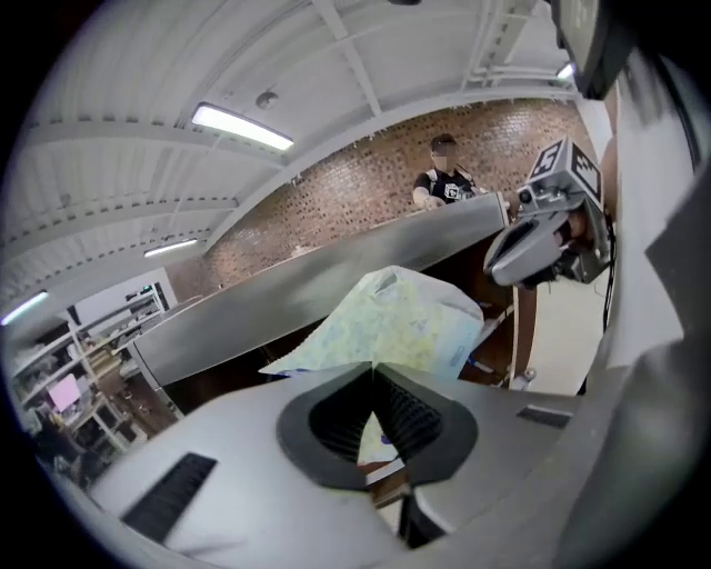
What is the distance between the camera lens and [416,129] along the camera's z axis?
1.700 meters

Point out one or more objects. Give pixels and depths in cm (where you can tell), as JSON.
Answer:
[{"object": "person", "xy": [444, 180]}, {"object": "packet", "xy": [391, 325]}, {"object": "shelf lip", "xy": [278, 315], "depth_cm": 17.5}]

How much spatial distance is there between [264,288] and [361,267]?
0.113 m

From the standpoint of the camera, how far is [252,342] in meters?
0.167

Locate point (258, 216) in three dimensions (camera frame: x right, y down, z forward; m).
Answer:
(-1.817, -1.148, 2.544)

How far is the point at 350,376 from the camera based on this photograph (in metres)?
0.088

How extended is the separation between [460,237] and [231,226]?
3.827 m

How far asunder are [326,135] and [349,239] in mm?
2809

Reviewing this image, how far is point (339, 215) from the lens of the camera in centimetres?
227.5

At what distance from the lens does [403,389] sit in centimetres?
7.7

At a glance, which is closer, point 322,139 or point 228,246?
point 322,139

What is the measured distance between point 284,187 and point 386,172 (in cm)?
157.2

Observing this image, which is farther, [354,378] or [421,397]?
[354,378]

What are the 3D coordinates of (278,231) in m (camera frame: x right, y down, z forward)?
(-1.393, -0.831, 2.546)

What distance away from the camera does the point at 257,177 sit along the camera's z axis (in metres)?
2.315

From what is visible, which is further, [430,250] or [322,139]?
[322,139]

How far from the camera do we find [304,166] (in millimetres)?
2145

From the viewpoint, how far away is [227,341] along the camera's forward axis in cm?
15.6
